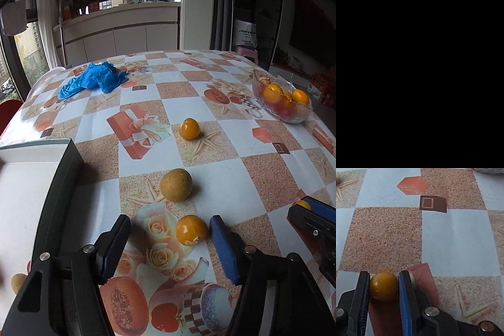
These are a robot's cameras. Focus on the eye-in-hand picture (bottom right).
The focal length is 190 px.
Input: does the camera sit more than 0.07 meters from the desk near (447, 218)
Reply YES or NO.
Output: YES
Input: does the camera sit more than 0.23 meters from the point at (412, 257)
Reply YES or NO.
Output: NO
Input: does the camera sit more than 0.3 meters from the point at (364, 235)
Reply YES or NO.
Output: NO
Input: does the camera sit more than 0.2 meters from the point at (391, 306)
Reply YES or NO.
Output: NO
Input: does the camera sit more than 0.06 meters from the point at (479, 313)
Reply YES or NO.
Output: YES
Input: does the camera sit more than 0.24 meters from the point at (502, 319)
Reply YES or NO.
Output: NO
